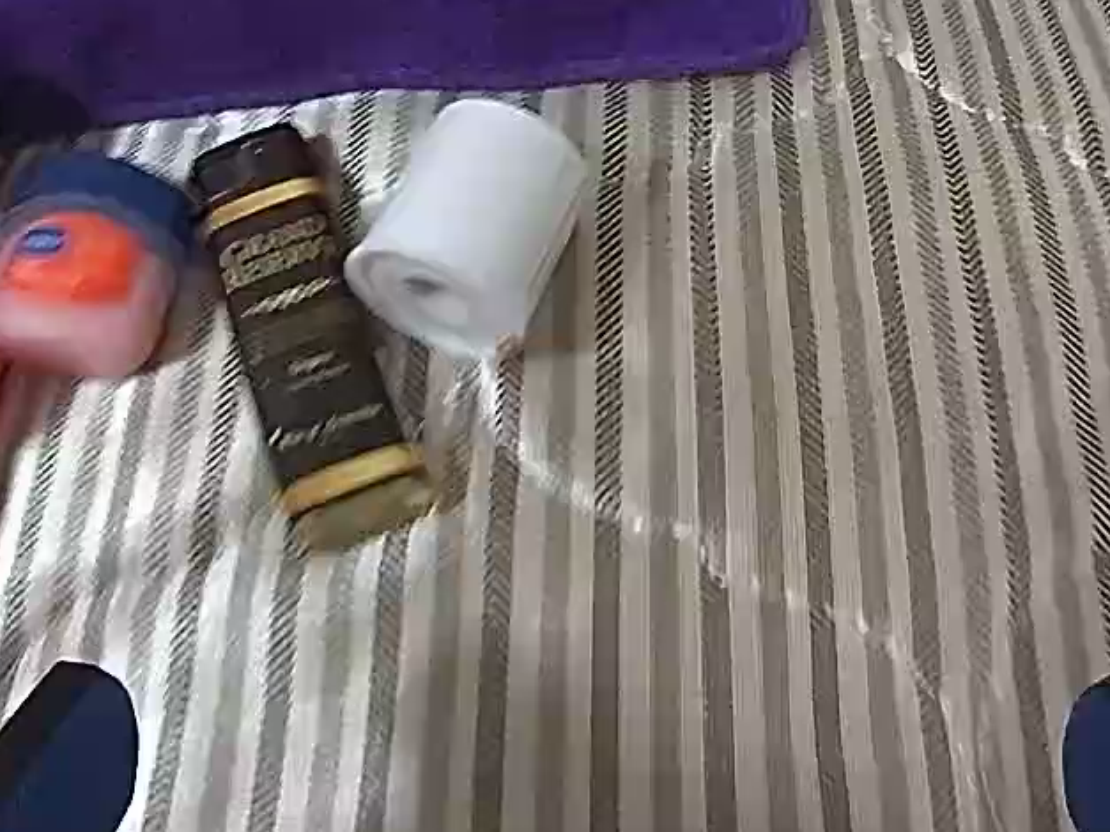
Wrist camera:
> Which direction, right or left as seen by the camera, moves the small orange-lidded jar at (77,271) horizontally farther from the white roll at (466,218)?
left
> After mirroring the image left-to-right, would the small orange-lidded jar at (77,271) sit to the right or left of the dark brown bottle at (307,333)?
right
